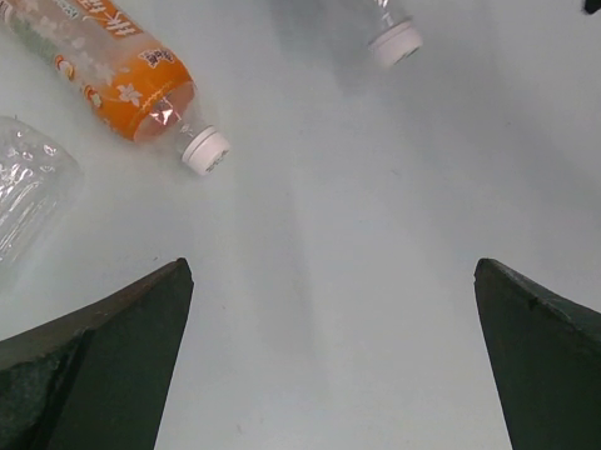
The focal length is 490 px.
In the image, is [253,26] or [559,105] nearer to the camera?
[253,26]

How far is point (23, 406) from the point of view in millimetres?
79

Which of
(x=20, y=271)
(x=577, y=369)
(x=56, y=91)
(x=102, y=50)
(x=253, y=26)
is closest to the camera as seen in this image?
(x=577, y=369)

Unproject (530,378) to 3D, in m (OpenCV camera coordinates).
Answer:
(0.049, 0.033, 0.101)

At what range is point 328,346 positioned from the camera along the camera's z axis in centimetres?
34.3

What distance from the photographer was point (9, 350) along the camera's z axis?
0.089m

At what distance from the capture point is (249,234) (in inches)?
13.76

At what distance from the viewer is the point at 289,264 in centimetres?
35.0

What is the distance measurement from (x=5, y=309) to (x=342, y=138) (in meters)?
0.252

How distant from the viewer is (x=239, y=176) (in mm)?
357

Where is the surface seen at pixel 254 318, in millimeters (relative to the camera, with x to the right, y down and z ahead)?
(-31, 63, 338)

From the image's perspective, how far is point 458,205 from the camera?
386 millimetres

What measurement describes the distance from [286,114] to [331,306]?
0.149m

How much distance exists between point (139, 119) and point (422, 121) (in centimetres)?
22.2

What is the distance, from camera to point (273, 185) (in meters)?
0.360

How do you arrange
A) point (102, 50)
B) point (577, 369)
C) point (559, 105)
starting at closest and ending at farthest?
point (577, 369) → point (102, 50) → point (559, 105)

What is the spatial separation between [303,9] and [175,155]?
162 mm

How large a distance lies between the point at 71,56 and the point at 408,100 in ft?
0.808

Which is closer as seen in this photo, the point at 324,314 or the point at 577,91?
the point at 324,314

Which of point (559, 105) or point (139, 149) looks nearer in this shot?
point (139, 149)

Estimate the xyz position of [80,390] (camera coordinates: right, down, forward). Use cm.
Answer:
(-4.1, 3.1, 9.4)

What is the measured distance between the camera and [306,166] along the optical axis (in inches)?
14.48

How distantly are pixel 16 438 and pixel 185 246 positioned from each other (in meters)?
0.265
